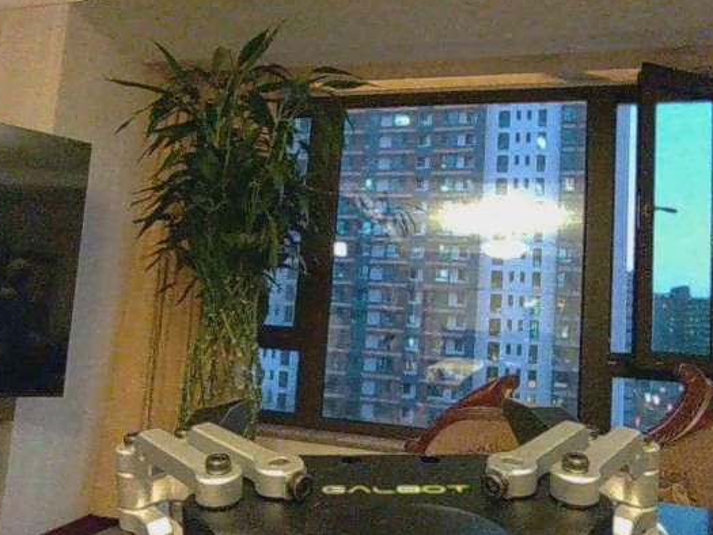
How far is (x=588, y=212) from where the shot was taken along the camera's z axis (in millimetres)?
2538

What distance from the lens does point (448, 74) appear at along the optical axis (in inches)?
100.49

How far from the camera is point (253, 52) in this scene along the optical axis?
183.9 cm

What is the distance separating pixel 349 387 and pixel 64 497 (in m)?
1.325

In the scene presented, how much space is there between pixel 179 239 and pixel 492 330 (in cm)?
151.2

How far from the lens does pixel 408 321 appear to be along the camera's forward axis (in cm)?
266.0

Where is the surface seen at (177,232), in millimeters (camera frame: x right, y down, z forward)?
(-643, -124, 1910)

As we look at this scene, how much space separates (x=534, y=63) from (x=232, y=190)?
1.540 metres

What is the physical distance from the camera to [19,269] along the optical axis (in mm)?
1731

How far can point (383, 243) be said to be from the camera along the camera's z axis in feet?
8.954

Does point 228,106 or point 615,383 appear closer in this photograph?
point 228,106

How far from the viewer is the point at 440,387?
102.06 inches

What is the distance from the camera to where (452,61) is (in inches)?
98.14

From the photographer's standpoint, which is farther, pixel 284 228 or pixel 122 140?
pixel 122 140

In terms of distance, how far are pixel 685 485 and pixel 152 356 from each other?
2069mm

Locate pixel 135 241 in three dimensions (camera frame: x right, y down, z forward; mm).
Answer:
(-1034, -123, 2482)

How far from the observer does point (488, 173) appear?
266.8 cm

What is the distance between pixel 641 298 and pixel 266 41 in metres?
1.789

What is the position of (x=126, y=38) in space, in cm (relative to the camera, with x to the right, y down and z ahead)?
(-98.4, -98.0, 229.9)

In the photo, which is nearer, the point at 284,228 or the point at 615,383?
the point at 284,228

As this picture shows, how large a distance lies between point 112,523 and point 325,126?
7.035 ft
